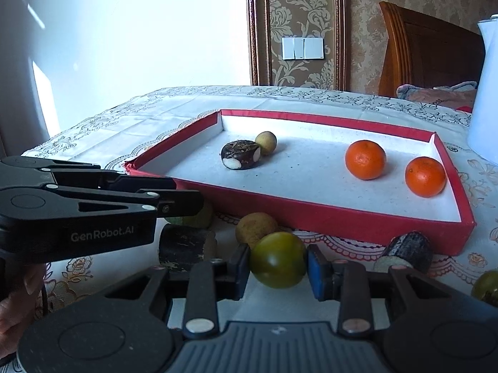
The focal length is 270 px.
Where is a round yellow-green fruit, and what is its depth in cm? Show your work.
Location: (279, 257)
Edges: (277, 232), (277, 288)
Apparent span = 288 - 232 = 56 px
Physical span ≈ 2.8 cm
Depth = focal length * physical span / apparent span = 270 * 2.8 / 56 = 13.5 cm
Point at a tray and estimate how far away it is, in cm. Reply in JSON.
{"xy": [302, 185], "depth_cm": 26.4}
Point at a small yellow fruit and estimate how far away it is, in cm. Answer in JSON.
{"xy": [265, 139], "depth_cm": 31.5}
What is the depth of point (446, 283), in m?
0.150
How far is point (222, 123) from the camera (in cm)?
39.6
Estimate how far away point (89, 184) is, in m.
0.156
